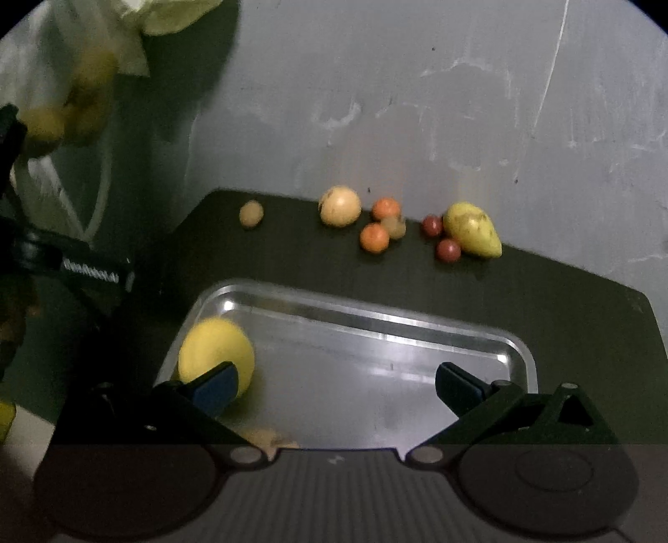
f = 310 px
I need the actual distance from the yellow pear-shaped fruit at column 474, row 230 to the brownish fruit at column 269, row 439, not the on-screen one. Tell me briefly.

Straight line: 25.5 cm.

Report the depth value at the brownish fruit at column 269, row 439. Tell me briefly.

15.4 cm from the camera.

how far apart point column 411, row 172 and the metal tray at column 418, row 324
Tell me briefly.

Looks like 17.0 cm.

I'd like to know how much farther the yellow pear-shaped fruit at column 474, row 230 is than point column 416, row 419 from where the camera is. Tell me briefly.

It's 8.0 cm farther away.

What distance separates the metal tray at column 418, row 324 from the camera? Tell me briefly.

It's roughly 23.7 cm from the lens.

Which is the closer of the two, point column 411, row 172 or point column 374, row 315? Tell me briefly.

Point column 374, row 315, by the look of it.

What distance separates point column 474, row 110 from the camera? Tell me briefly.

It's about 23.4 cm away.

